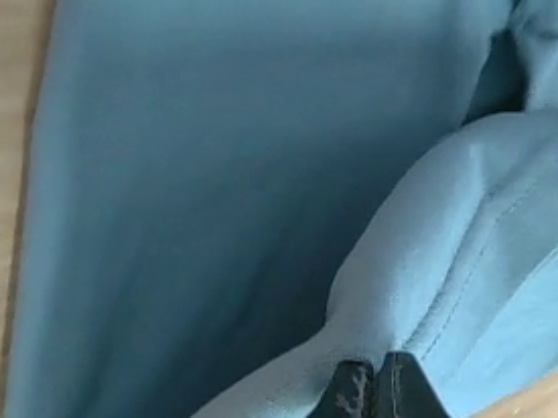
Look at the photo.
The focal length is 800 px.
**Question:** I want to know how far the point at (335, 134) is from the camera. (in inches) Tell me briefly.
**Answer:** Approximately 9.3 inches.

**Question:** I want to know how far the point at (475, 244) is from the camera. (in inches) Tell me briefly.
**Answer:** Approximately 7.6 inches.

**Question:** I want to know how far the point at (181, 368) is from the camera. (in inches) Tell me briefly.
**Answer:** Approximately 10.0 inches.

